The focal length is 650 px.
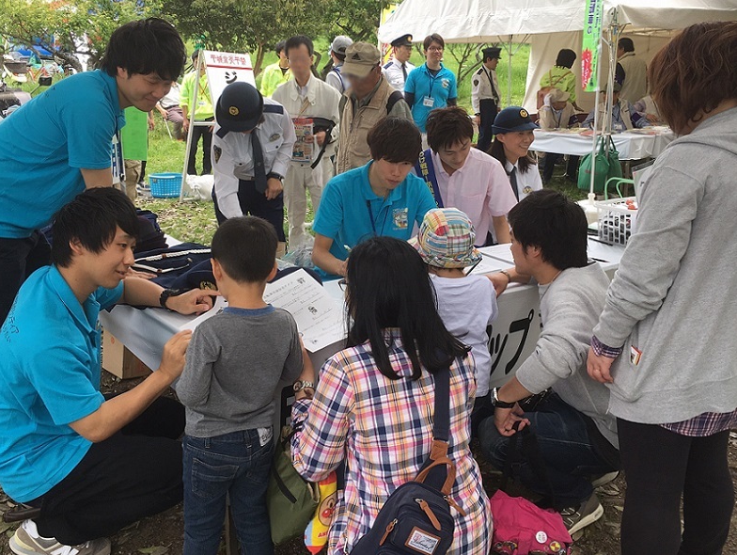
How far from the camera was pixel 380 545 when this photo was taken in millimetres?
1497

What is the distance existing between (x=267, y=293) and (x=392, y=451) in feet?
2.96

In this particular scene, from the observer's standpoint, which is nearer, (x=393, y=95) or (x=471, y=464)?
(x=471, y=464)

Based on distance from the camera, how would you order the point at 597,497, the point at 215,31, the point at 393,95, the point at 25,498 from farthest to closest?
the point at 215,31 > the point at 393,95 > the point at 597,497 > the point at 25,498

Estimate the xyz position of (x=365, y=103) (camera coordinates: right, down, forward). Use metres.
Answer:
(-0.02, -1.19, 4.38)

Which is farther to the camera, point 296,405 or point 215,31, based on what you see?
point 215,31

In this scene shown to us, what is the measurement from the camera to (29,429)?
191 centimetres

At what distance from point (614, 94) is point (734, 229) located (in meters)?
8.05

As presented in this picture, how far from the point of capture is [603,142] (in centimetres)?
703

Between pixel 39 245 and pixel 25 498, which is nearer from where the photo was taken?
pixel 25 498

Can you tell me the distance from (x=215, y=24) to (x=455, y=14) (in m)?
5.16

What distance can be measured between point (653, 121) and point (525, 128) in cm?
666

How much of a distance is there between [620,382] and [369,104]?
314 centimetres

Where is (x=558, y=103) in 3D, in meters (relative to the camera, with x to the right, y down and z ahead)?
(2.59, -2.36, 8.77)

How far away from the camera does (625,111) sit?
28.3 ft

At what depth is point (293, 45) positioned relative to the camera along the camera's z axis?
17.5ft

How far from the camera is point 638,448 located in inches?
66.8

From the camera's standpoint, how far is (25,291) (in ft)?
6.25

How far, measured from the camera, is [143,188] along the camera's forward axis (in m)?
7.87

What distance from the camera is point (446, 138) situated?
3.12m

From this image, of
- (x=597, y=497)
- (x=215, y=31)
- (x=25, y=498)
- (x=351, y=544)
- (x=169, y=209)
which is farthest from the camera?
(x=215, y=31)

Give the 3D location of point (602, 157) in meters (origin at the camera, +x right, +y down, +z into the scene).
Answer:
(2.54, -1.30, 7.03)

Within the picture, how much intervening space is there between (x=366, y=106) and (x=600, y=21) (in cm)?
324
